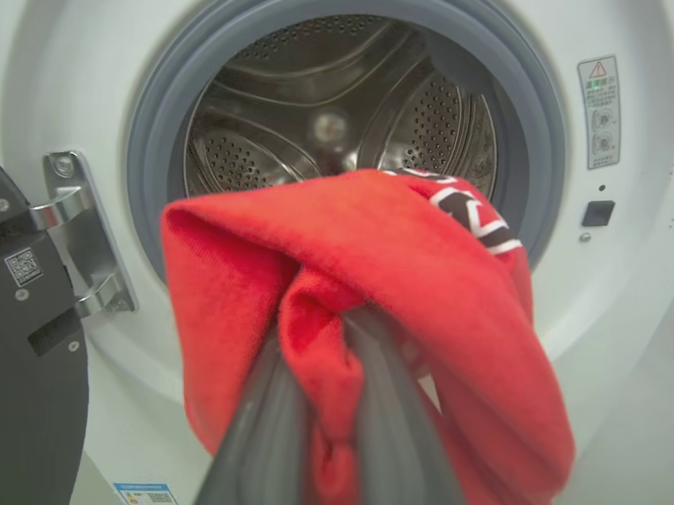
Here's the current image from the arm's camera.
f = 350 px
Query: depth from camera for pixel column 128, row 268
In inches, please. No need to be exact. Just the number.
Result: 11
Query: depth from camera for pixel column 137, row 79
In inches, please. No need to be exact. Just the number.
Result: 9
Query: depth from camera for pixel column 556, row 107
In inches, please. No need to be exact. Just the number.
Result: 9
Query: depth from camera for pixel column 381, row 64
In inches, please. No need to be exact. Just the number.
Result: 22
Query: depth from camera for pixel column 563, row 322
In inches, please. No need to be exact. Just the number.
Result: 13
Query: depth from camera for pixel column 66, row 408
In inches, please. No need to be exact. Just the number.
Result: 10
